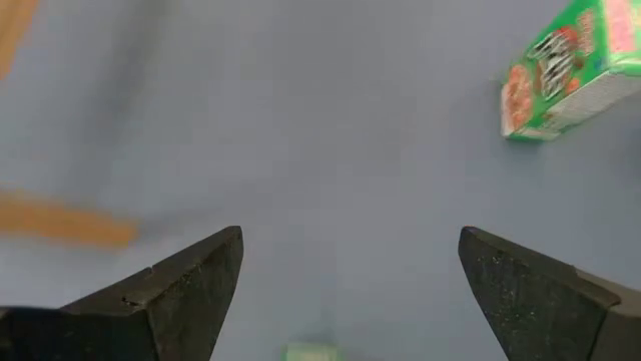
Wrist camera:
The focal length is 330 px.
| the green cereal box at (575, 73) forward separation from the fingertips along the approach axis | 14 cm |
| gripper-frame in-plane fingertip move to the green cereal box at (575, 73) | Right: 17 cm / up: 5 cm |
